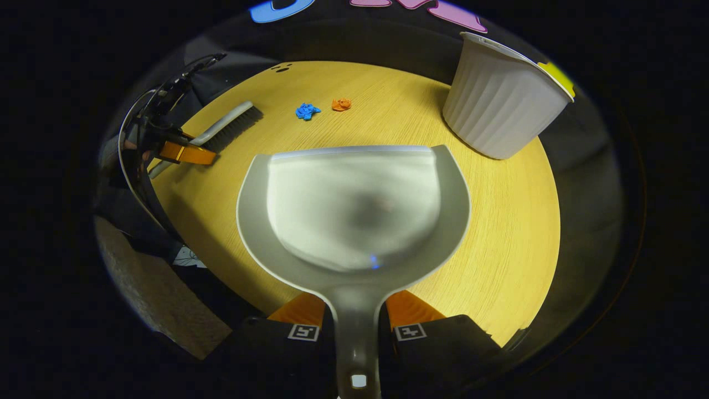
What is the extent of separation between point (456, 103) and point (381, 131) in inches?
5.94

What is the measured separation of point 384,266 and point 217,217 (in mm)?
257

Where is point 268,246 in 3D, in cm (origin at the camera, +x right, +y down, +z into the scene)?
(-7.9, 4.4, 14.1)

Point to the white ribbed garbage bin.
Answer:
(498,106)

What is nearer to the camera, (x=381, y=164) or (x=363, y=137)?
(x=381, y=164)

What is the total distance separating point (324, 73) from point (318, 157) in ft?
1.490

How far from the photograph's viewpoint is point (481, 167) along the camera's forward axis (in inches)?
10.09

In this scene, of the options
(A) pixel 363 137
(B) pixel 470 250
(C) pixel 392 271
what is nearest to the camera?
(C) pixel 392 271

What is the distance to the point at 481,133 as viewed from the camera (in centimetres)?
21.7

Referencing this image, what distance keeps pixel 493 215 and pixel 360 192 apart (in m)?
0.222

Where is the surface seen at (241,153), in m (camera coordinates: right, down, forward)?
(-0.209, -0.105, 0.265)

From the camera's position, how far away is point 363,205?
0.567 feet

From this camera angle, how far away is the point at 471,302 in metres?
0.170

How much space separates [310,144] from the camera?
27.0cm

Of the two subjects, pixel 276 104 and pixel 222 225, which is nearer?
pixel 222 225

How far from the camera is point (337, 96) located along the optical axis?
0.331 m

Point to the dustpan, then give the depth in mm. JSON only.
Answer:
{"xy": [355, 205], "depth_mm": 173}

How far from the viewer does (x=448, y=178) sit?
16.0 centimetres

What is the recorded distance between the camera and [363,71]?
39.7cm
